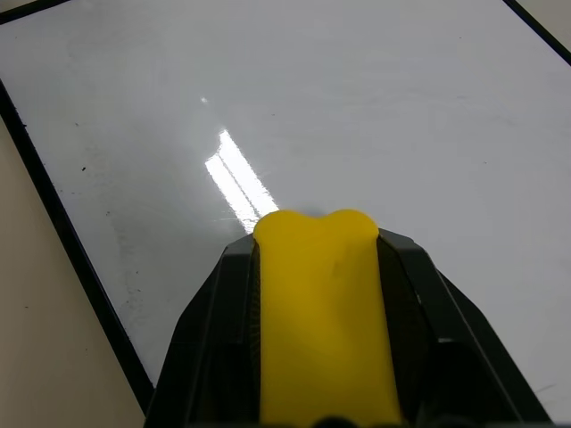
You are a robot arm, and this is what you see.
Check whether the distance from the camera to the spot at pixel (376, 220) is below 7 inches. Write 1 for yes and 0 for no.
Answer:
1
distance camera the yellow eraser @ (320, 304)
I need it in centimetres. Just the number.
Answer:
8.1
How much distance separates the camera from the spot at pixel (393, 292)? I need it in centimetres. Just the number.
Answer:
7.7
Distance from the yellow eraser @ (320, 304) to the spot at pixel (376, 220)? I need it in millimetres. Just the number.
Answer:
44
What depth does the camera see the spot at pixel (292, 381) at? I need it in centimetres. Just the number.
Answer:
7.3
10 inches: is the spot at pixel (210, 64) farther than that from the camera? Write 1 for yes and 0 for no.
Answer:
0
